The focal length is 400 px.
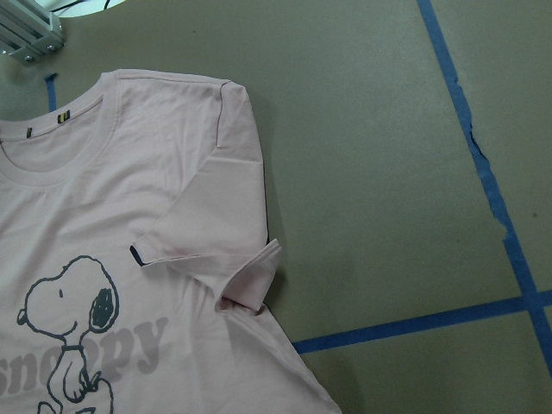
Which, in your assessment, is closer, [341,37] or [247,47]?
[341,37]

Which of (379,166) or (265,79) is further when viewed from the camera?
(265,79)

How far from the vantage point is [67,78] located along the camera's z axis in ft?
1.487

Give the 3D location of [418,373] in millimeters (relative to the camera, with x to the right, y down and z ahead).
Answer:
(102, 121, 287)

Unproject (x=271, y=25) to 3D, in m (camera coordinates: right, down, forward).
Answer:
(-0.006, -0.175, 0.388)

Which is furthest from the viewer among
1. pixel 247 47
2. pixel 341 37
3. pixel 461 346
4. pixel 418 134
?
pixel 247 47

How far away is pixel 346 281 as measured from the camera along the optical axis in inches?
12.40

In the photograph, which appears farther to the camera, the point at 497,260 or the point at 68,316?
the point at 68,316

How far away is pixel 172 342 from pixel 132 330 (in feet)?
0.143

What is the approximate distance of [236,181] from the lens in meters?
0.357

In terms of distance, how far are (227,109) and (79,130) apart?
0.174 meters

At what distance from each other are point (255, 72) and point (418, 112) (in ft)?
0.511

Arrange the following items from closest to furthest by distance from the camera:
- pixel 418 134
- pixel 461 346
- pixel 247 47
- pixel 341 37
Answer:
pixel 461 346
pixel 418 134
pixel 341 37
pixel 247 47

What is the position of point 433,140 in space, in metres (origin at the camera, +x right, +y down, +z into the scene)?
(0.125, -0.052, 0.319)

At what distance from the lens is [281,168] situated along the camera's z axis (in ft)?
1.157

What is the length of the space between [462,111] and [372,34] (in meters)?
0.107

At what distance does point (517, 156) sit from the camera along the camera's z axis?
298mm

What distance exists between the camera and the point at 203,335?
13.39 inches

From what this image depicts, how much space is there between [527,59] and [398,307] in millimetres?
218

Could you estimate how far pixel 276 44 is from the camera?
1.251 ft

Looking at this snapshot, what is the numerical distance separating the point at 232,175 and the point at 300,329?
14.5 centimetres

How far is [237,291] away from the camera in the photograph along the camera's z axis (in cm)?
30.8

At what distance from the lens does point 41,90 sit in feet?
1.512
